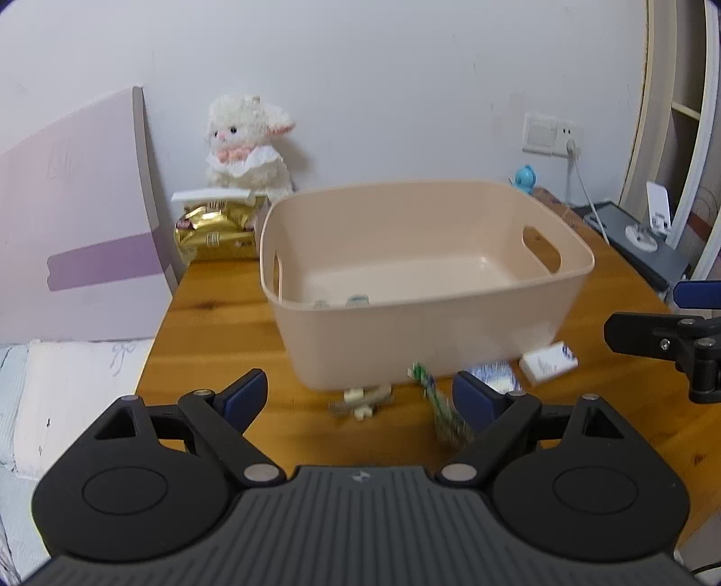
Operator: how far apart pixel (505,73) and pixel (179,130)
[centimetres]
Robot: ~64.7 centimetres
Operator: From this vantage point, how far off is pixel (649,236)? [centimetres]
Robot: ~57.5 centimetres
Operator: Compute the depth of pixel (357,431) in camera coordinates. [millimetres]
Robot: ~262 millimetres
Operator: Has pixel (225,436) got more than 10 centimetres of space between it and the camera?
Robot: nope
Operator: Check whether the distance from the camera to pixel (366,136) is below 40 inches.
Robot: yep
